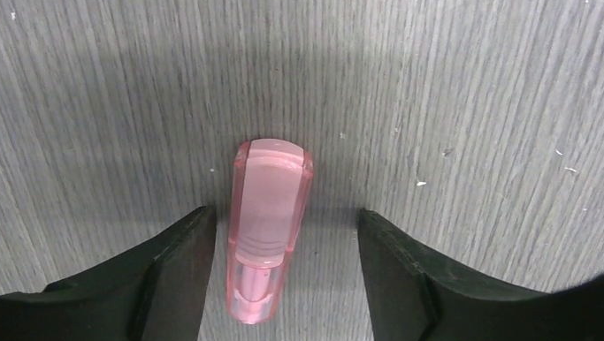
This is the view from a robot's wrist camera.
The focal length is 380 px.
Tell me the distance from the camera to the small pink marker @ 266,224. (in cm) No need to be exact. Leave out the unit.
14
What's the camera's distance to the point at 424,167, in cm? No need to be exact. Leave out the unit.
14
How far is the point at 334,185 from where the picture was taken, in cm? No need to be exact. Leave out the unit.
15
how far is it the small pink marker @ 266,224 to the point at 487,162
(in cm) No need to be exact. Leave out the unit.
8
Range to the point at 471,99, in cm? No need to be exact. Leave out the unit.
13
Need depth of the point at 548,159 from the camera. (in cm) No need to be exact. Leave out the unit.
14
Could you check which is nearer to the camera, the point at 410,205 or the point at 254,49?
point at 254,49
